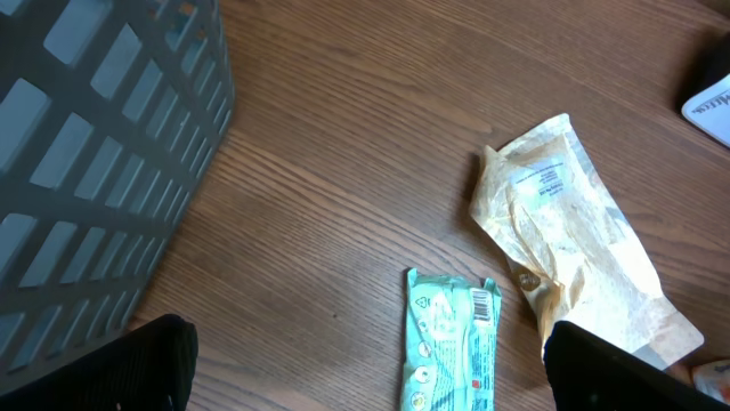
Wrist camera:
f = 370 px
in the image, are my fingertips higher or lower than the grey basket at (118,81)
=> Lower
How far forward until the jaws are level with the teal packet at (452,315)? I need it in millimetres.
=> ~156 millimetres
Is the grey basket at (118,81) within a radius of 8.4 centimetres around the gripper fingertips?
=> Nope
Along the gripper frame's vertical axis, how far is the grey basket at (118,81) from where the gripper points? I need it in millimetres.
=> 54 millimetres up
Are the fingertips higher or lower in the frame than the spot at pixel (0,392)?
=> Higher
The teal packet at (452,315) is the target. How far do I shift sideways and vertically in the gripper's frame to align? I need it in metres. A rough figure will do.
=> 0.07 metres right, 0.14 metres down
